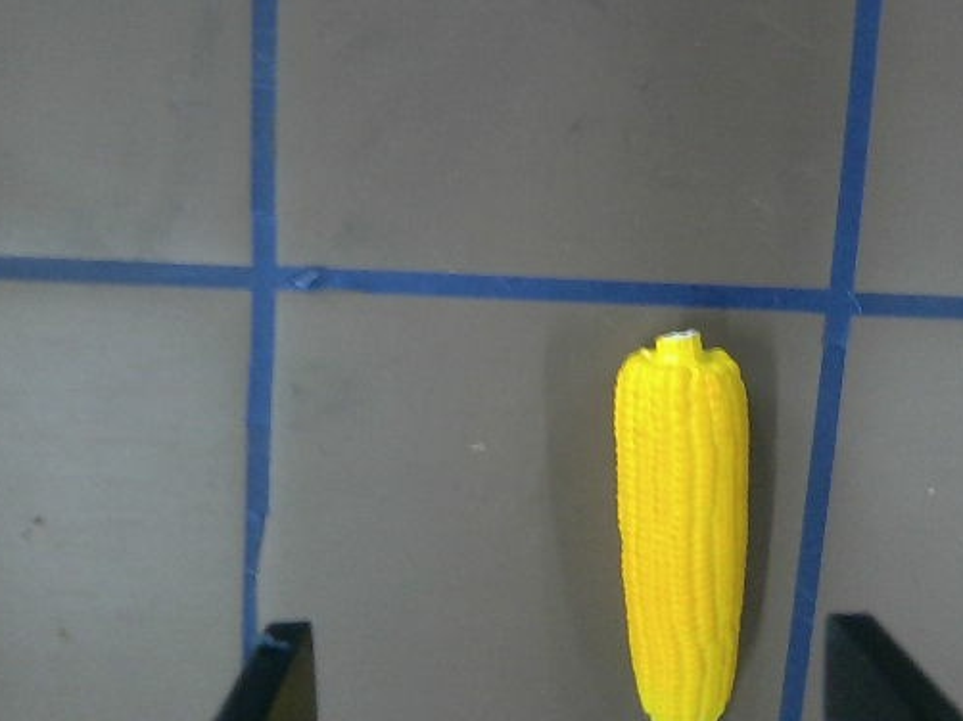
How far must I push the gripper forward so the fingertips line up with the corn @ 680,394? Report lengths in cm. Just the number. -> 17.0
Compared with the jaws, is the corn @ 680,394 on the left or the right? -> right
